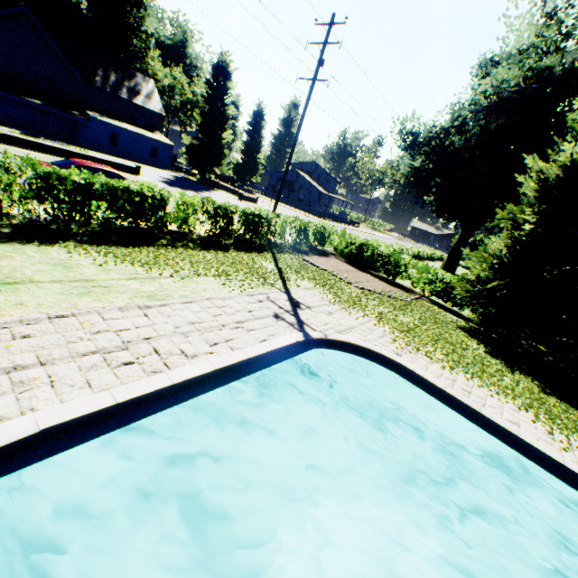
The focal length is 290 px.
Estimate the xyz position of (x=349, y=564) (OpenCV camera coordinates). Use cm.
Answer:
(120, 544, 570)

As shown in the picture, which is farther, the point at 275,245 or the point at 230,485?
the point at 275,245

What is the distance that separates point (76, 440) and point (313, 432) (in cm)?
653

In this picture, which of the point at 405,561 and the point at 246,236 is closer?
the point at 405,561

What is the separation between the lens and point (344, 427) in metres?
9.16

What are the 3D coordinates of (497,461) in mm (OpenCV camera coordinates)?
(4938, 4081, 6855)

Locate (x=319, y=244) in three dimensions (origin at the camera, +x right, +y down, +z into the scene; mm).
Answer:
(2249, -3323, 21484)

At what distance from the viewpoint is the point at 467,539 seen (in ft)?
22.6

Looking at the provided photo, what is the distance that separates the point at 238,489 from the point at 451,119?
101 ft

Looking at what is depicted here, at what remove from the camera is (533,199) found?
12406mm

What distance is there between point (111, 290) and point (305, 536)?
679 cm

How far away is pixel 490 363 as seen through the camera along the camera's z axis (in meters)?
10.4

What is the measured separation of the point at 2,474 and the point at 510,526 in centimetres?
977

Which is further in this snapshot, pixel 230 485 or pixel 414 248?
pixel 414 248

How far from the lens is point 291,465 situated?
293 inches

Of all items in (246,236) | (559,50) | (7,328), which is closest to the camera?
(7,328)

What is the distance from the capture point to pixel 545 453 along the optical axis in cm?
625

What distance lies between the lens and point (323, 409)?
9.09 meters

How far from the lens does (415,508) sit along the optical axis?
7.30 metres

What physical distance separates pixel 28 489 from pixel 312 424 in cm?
700

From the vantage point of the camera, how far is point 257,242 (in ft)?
51.6

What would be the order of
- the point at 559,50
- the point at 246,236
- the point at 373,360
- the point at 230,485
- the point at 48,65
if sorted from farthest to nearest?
the point at 48,65 > the point at 559,50 > the point at 246,236 > the point at 373,360 > the point at 230,485

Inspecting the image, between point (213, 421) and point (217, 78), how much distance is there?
42556 millimetres
